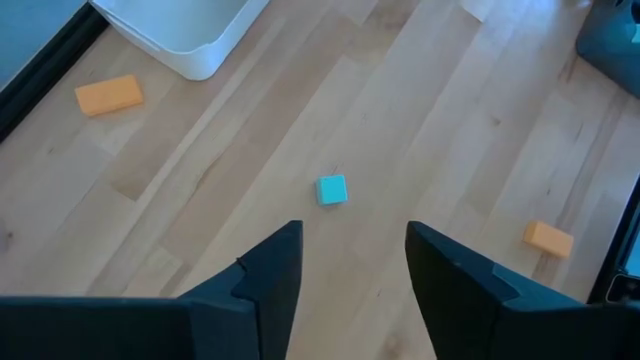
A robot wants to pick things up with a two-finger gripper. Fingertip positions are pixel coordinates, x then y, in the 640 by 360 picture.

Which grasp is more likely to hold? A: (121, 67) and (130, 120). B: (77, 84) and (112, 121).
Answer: B

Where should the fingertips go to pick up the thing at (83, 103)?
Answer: [[105, 76], [119, 117]]

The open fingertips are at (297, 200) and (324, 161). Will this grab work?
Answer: No

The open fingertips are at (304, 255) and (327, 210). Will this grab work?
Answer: No

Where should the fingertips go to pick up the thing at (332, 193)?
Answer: [[308, 194], [349, 189]]

